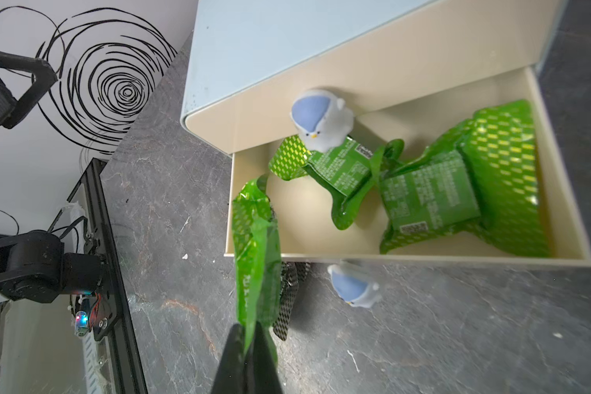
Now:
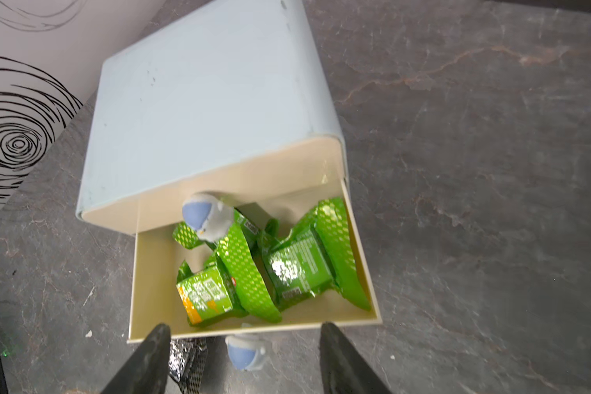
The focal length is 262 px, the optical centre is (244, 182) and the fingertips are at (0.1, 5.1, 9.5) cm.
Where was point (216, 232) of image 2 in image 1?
[331, 138]
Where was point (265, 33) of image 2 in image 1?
out of view
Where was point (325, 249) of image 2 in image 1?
[475, 177]
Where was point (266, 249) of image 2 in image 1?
[382, 173]
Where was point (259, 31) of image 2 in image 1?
out of view
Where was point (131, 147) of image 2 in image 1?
[234, 41]
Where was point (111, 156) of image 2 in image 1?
[213, 55]
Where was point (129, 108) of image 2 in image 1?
[231, 1]
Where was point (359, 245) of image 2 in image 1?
[556, 162]
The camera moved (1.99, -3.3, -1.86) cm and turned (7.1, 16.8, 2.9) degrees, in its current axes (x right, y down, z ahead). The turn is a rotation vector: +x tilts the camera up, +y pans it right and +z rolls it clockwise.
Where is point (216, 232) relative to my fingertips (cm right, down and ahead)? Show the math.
In image 1: (331, 138)
Lens distortion: small, but non-square pixels can throw off triangulation
Depth by eye: about 15.9 cm
Right of the camera: about -1.7 cm
Down from the camera: about 2.8 cm
From the fingertips = (right, down, depth) - fingertips = (-1.7, 2.8, 15.9) - (0.1, 5.1, 9.5) = (-1.8, -2.3, 6.4) cm
Between the fingers? no
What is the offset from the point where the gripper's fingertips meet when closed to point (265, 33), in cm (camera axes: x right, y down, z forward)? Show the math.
In image 1: out of view, so can't triangulate
Depth by eye: about 15.5 cm
Right of the camera: about 1.2 cm
Down from the camera: about -8.2 cm
From the fingertips = (right, down, depth) - fingertips = (1.2, -8.2, 15.5) - (0.1, 5.1, 9.5) = (1.1, -13.3, 6.0) cm
Between the fingers? no
